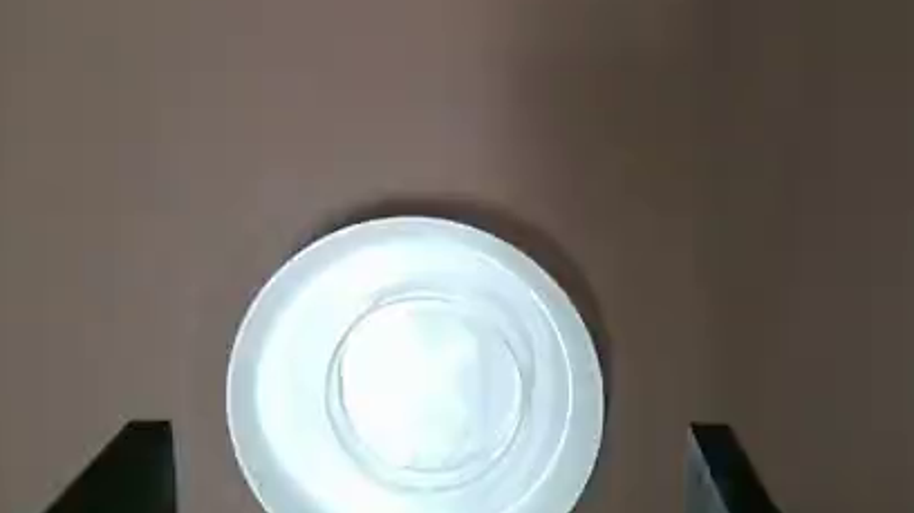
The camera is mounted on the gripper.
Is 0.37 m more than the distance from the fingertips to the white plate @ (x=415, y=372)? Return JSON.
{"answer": true}

